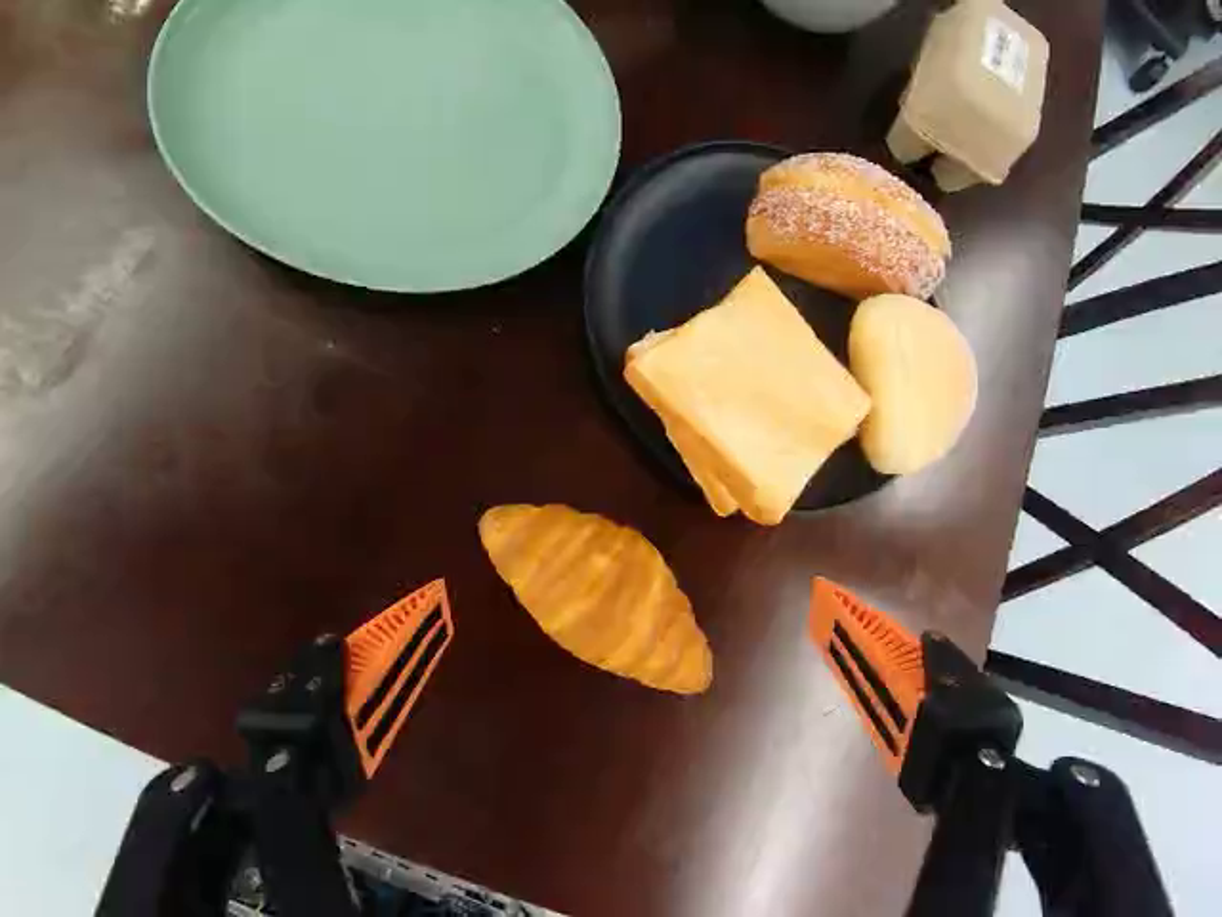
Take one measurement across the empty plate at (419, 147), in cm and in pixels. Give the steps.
Actual span ≈ 24.2 cm
Edge pixels: (157, 147), (619, 147)
Apparent span = 619 - 157 = 462 px
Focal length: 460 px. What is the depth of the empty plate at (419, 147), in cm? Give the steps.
Distance = focal length × actual span / apparent span = 460 × 24.2 / 462 = 24.1 cm
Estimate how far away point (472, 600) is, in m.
0.241
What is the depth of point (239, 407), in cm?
22.9
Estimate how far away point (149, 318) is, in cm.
22.5
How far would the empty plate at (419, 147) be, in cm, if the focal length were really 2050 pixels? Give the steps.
Distance = focal length × actual span / apparent span = 2050 × 24.2 / 462 = 107.4 cm
